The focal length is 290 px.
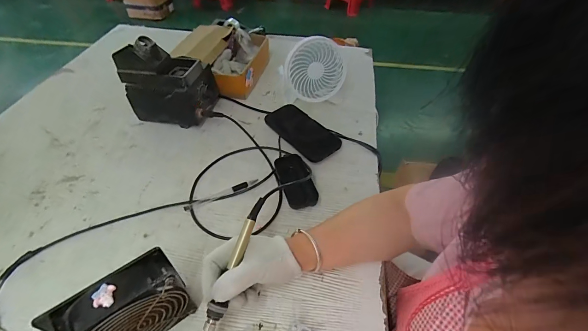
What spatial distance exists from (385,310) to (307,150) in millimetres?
293

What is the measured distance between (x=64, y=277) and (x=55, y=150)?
0.266 metres

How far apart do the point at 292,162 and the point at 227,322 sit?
0.268 meters

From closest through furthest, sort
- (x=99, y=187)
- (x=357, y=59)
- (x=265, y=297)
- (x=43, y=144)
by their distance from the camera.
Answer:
(x=265, y=297)
(x=99, y=187)
(x=43, y=144)
(x=357, y=59)

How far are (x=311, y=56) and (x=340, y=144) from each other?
0.597ft

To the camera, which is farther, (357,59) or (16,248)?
(357,59)

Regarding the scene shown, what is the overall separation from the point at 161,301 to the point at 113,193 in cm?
26.0

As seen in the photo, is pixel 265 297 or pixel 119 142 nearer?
pixel 265 297

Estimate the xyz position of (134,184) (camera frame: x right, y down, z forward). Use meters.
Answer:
(-0.275, 0.033, 0.503)

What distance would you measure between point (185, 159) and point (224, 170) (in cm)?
8.7

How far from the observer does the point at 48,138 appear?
56.3 centimetres

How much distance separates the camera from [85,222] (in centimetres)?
45.2

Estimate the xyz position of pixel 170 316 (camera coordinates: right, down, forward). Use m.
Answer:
(-0.144, 0.175, 0.340)

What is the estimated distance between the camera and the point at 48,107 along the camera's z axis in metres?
0.628

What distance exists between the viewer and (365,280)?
0.414 m

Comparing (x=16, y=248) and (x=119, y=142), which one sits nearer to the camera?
(x=16, y=248)

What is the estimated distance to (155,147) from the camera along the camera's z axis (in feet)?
1.866

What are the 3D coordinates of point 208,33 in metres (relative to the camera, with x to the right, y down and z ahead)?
(-0.209, -0.320, 0.707)

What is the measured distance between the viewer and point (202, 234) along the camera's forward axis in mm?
450

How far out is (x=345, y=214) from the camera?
1.397 feet

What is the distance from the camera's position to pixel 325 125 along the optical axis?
598mm

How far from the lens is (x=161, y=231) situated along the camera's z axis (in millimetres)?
452

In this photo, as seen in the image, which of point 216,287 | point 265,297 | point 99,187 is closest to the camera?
point 216,287
